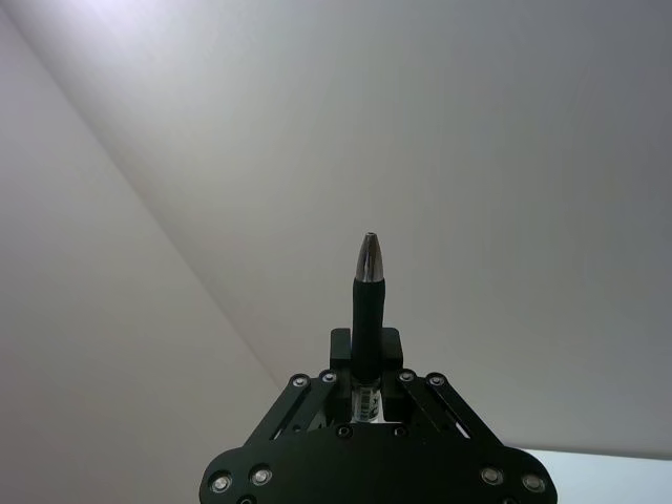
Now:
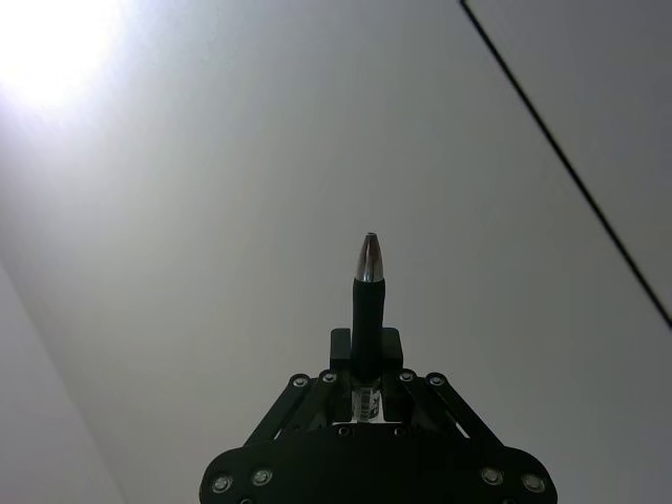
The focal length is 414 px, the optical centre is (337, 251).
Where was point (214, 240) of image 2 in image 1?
[306, 90]
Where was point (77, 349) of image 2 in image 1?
[189, 230]
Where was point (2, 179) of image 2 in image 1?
[84, 66]
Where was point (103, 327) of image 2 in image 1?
[208, 206]
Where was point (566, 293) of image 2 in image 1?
out of view
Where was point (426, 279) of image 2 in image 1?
[596, 90]
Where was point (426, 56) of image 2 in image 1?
out of view
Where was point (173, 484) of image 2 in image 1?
[296, 347]
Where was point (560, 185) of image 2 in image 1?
out of view
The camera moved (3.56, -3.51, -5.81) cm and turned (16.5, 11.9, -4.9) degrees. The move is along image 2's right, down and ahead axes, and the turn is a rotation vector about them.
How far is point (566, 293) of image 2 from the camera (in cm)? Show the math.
In image 1: out of view, so can't triangulate
Depth by eye ≈ 32.9 cm
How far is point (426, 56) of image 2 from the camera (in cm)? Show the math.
In image 1: out of view, so can't triangulate
Depth by eye ≈ 34.2 cm
